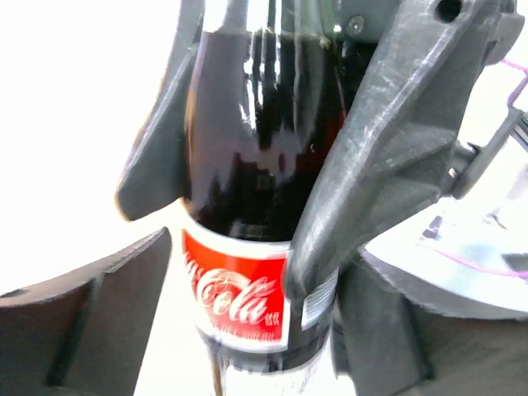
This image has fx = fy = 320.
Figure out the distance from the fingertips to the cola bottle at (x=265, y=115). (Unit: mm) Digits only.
77

